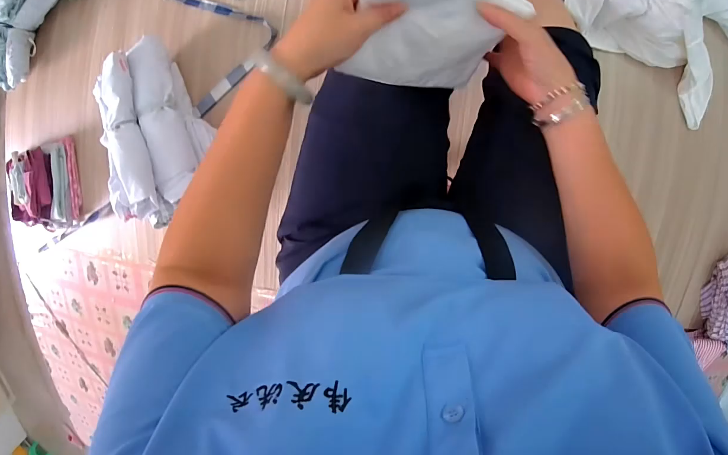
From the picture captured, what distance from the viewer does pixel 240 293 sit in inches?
12.16

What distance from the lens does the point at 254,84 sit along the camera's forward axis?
0.27m

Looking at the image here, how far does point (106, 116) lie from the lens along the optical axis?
23.87 inches

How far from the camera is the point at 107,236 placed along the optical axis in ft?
2.91

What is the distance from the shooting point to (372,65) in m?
0.33

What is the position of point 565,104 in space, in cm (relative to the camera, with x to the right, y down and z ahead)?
(19.5, -12.3, 30.1)

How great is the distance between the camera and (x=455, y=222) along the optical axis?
35.5 cm

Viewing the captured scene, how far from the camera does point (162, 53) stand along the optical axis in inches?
25.47

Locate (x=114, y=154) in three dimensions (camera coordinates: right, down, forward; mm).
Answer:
(-517, -161, 614)

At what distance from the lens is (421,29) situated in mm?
295

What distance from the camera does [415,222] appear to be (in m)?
0.35

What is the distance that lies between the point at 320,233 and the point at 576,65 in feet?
1.28

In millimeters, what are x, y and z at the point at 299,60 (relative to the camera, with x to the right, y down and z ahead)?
(-49, -128, 255)
